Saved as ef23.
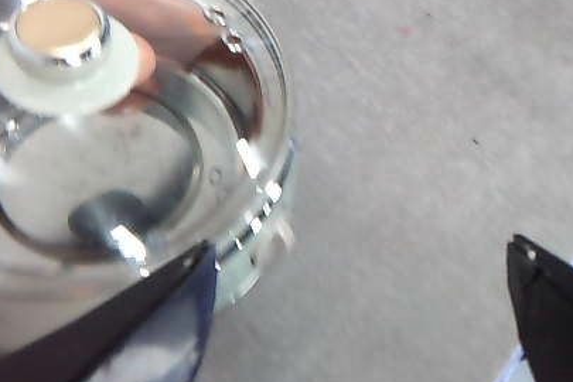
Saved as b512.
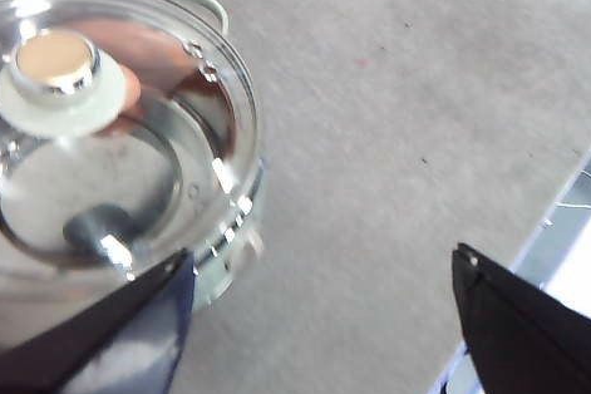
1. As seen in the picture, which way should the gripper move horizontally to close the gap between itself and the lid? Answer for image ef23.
left
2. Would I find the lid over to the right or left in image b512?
left
